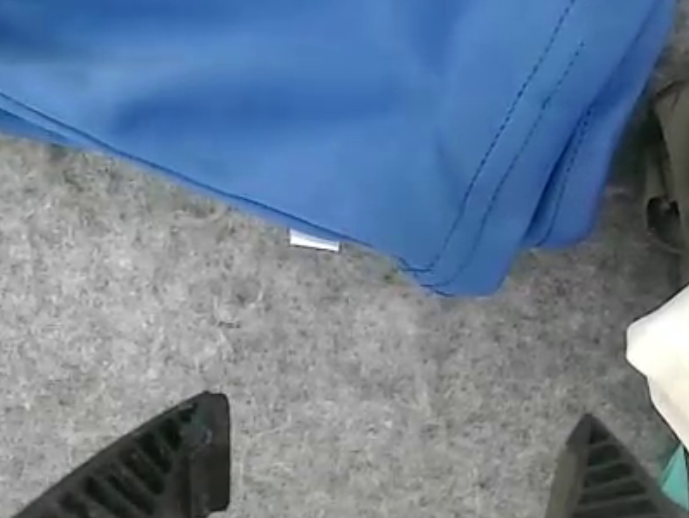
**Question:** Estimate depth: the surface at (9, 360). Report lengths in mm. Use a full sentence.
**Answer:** The surface at (9, 360) has a depth from the camera of 222 mm.

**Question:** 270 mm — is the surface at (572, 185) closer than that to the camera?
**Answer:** yes

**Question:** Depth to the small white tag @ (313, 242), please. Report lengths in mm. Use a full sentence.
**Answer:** The range from the camera to the small white tag @ (313, 242) is 228 mm.

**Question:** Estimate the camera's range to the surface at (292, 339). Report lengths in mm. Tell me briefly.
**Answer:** The depth at the surface at (292, 339) is 232 mm.

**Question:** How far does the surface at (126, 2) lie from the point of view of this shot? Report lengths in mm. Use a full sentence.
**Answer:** Measured from the camera, the surface at (126, 2) is 202 mm away.

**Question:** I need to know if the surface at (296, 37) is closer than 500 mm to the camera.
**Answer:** yes

